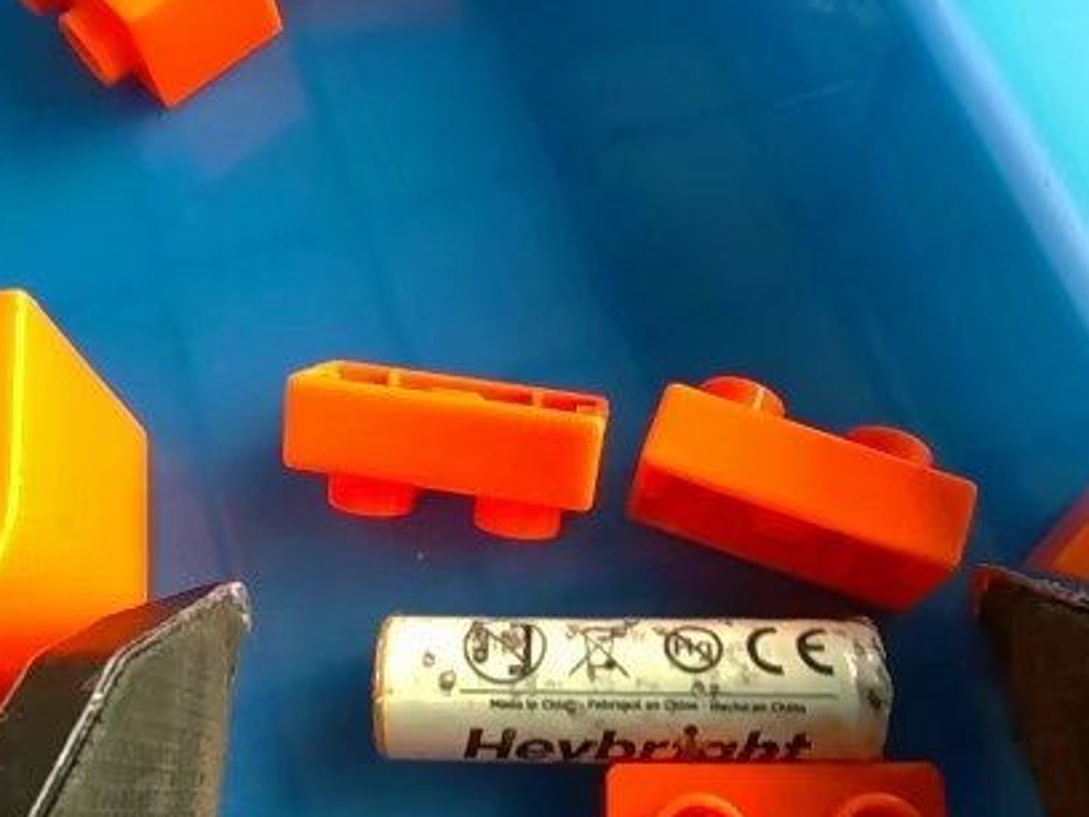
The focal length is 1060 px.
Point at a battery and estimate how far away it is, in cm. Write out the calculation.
Pixel: (537, 690)
Edges: (374, 688), (889, 692)
Size in pixels = √((889 − 374)² + (692 − 688)²) = 515 px
Real size ≈ 4.7 cm
Depth = focal length × real size ÷ size in pixels = 1060 × 4.7 ÷ 515 = 9.7 cm
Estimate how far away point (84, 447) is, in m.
0.098
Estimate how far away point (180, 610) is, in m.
0.086
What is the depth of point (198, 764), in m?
0.085
